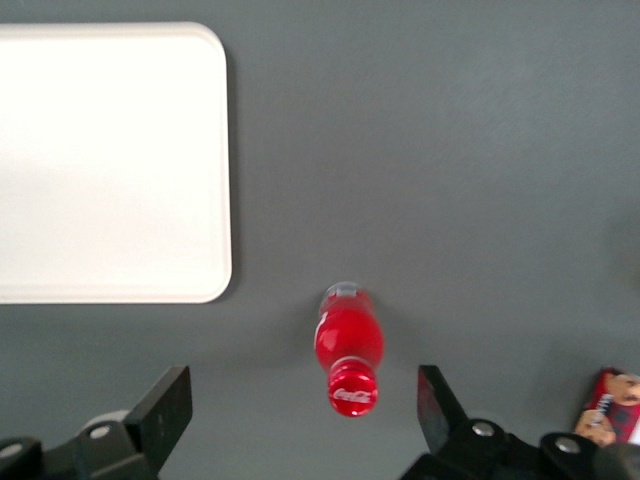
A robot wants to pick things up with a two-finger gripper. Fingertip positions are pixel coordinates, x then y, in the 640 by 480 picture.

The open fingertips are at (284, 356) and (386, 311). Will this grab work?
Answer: No

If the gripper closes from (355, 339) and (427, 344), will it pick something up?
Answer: No

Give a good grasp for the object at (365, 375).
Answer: [[311, 378], [388, 366]]

